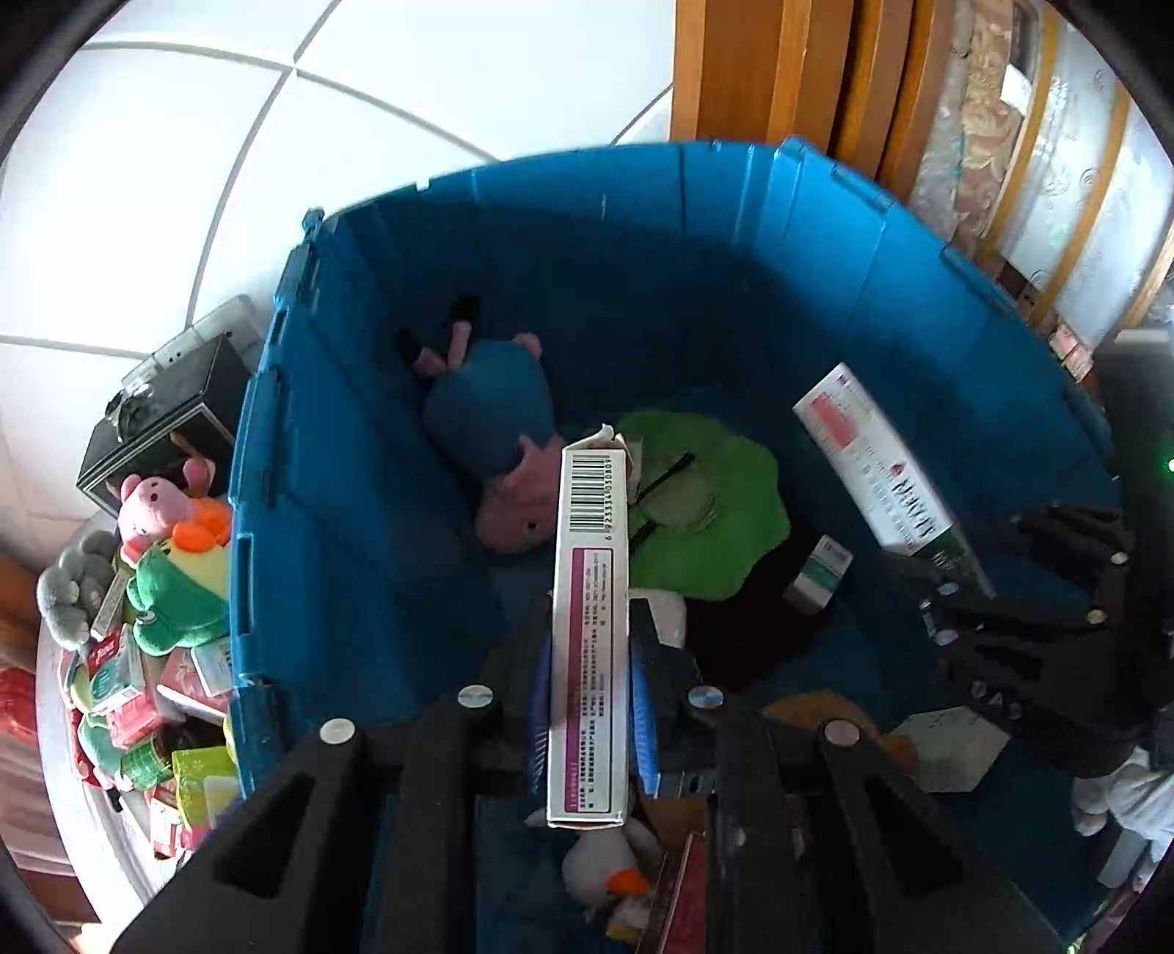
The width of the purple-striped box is 2.0 cm.
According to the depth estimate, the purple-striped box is 11.4 cm from the camera.
